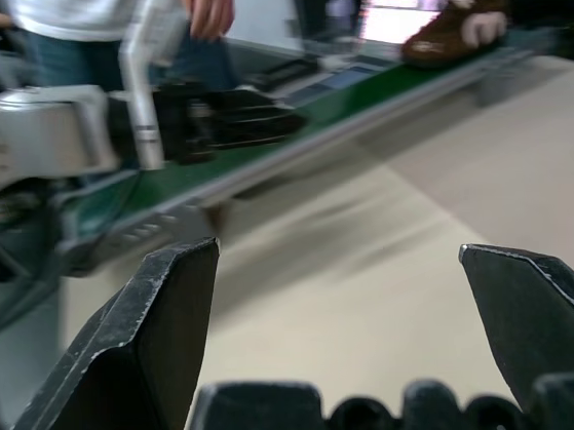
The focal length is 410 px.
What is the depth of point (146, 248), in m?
0.37
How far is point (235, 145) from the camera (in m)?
0.34
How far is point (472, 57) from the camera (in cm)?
50.0
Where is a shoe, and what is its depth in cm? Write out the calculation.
Position in the image: (471, 23)
Edges: (401, 48), (509, 5)
Apparent size = √((509 - 401)² + (48 - 5)²) = 116 px
True size ≈ 15.0 cm
Depth = focal length · true size / apparent size = 410 · 15.0 / 116 = 53.0 cm
